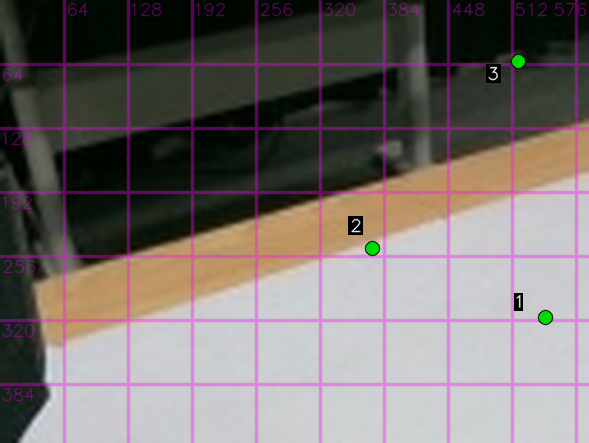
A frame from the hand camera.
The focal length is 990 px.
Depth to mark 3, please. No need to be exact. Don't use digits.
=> Two hundred sixty-seven centimetres.
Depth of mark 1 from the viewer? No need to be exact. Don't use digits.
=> Forty-three centimetres.
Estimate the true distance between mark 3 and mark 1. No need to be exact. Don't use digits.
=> Two hundred thirty-five centimetres.
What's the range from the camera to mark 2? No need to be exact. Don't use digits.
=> Fifty centimetres.
